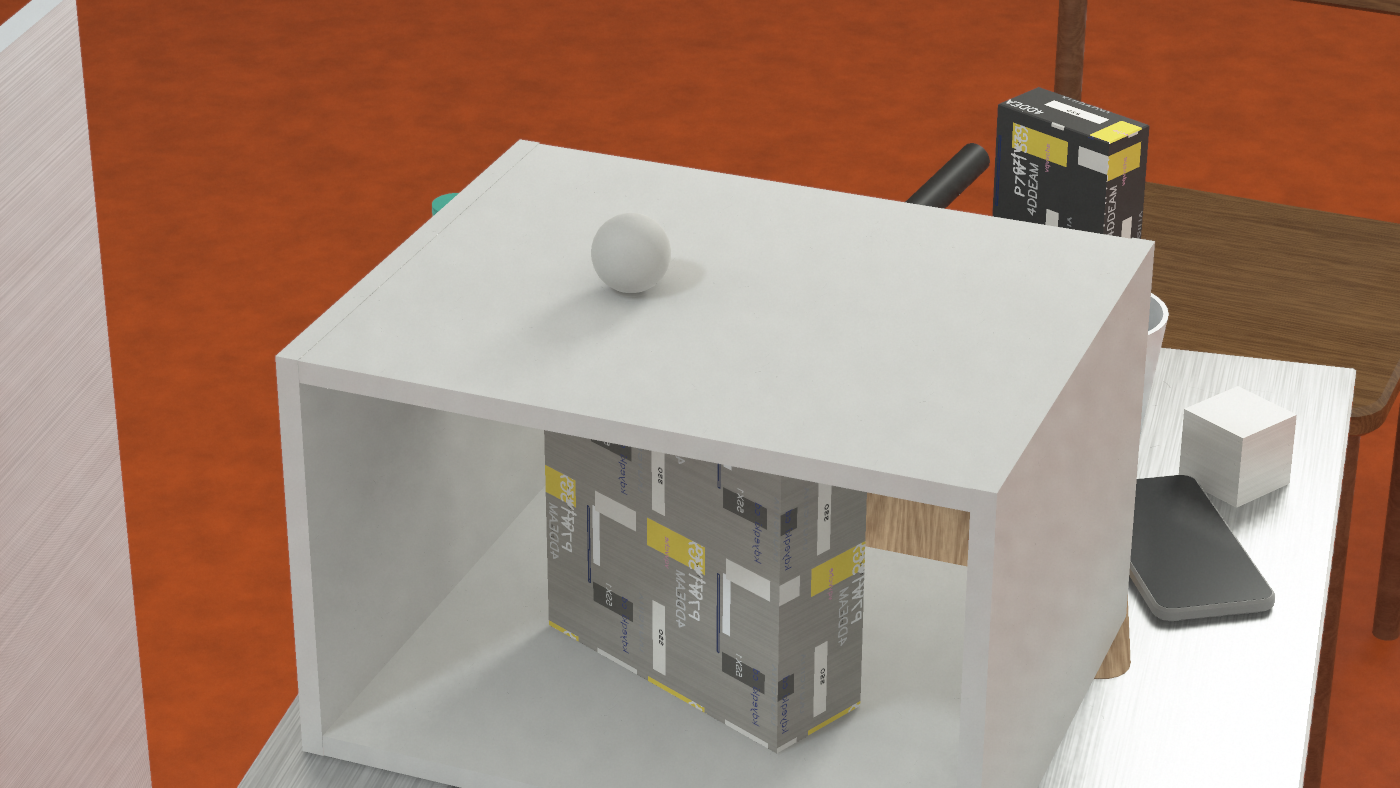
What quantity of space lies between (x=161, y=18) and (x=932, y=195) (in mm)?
2997

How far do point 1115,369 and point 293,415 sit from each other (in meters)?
0.41

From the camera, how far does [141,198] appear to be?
13.963 ft

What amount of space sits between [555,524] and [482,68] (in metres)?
3.09

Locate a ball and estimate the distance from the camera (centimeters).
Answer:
(631, 252), 153.2 centimeters

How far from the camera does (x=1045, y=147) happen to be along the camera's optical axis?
6.210 ft

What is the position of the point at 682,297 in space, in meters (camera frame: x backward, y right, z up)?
(-1.553, -0.009, 0.048)

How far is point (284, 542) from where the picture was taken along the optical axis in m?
3.44

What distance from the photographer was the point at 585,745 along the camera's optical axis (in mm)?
1585

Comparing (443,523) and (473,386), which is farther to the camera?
(443,523)

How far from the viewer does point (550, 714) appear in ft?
5.28

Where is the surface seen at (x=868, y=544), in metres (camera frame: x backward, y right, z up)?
(-1.786, 0.096, -0.086)

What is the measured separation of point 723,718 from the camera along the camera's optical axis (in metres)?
1.60

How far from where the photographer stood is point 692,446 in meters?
1.43

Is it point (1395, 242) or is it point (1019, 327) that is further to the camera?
point (1395, 242)

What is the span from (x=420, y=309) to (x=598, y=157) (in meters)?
0.20

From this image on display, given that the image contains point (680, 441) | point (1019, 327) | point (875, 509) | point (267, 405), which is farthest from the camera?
point (267, 405)

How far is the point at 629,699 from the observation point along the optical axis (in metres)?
1.62
